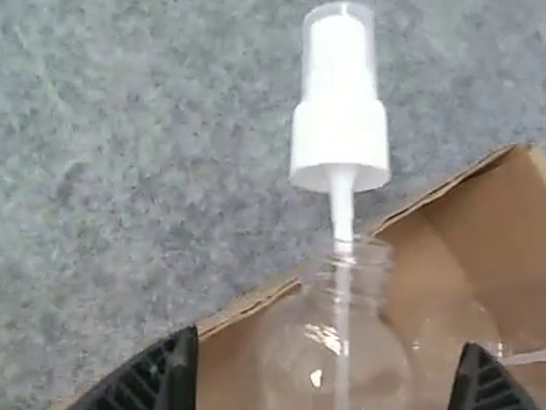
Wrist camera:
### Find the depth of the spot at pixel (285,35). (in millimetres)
218

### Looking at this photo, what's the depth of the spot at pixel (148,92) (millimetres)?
194

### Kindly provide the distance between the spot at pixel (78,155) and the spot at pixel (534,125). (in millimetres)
176

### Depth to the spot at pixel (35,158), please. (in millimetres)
176

